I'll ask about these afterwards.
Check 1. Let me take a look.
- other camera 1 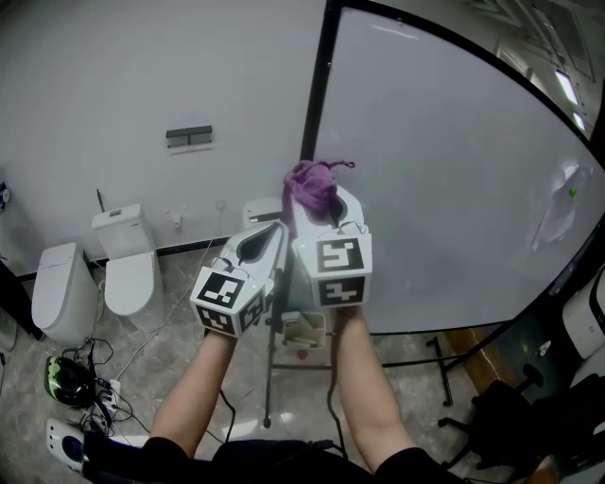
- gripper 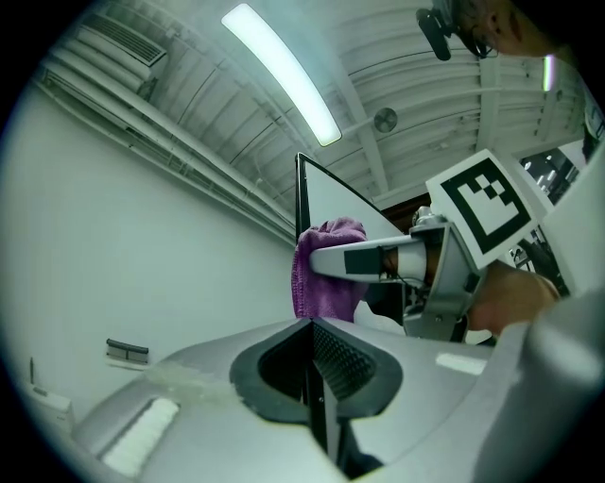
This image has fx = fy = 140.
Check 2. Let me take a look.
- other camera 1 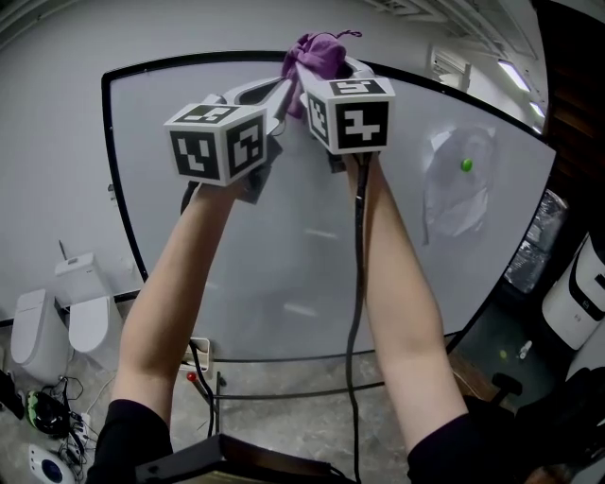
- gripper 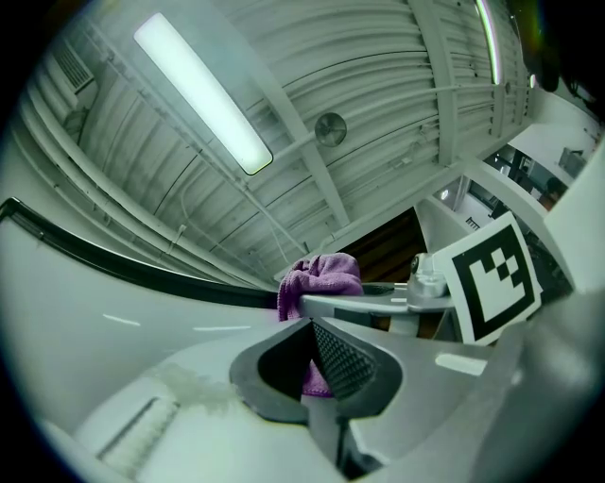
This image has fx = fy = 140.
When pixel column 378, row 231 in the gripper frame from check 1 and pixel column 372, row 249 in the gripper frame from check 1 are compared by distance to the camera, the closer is pixel column 372, row 249 in the gripper frame from check 1.
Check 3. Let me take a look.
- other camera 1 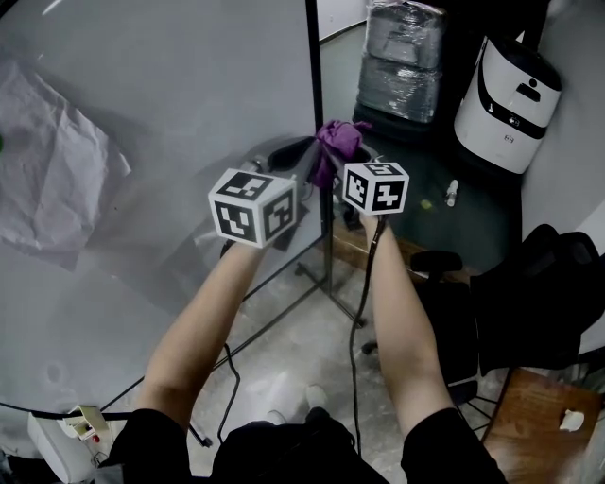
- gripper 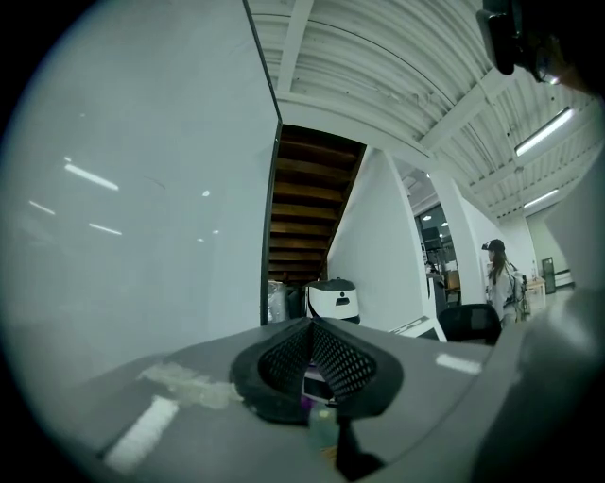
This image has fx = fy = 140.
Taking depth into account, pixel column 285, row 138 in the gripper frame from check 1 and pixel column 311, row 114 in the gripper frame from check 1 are 50.8 cm apart.
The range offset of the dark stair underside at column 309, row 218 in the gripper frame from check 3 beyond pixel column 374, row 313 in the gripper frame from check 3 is 60.9 cm.
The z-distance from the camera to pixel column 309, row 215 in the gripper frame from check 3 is 180.5 cm.
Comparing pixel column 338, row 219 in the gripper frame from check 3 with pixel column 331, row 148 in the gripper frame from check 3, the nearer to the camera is pixel column 331, row 148 in the gripper frame from check 3.
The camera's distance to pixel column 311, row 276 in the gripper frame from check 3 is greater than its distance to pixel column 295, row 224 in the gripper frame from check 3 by 64.3 cm.
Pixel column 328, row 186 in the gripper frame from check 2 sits 111.1 cm from the camera.
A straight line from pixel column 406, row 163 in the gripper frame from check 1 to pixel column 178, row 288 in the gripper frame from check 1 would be 267.6 cm long.
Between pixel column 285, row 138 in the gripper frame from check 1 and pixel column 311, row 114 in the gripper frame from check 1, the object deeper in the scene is pixel column 285, row 138 in the gripper frame from check 1.
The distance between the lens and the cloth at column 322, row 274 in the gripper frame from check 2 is 14.3 cm.
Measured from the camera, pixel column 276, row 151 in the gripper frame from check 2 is 98.0 cm away.
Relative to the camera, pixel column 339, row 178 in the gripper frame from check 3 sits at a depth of 154.9 cm.
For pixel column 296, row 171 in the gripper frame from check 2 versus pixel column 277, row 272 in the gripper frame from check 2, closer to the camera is pixel column 296, row 171 in the gripper frame from check 2.
